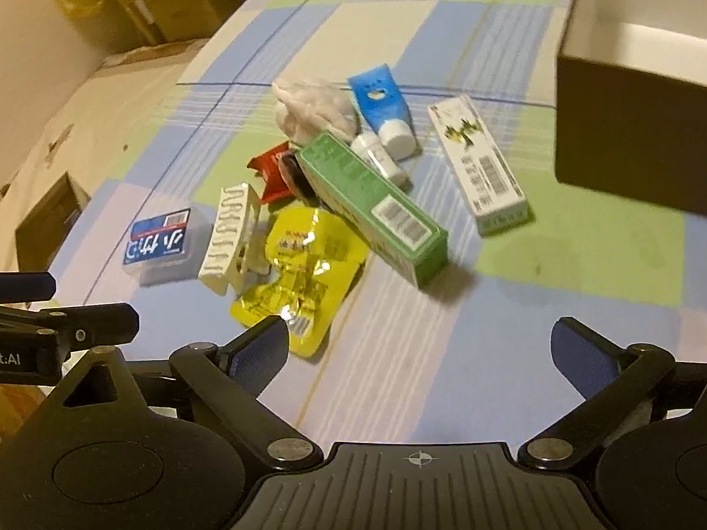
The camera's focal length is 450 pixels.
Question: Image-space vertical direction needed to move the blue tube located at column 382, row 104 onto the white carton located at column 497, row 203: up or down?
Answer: down

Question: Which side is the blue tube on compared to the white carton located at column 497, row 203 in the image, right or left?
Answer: left

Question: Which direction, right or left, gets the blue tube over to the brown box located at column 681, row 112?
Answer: right

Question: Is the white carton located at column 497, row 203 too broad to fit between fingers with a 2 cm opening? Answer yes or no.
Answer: yes

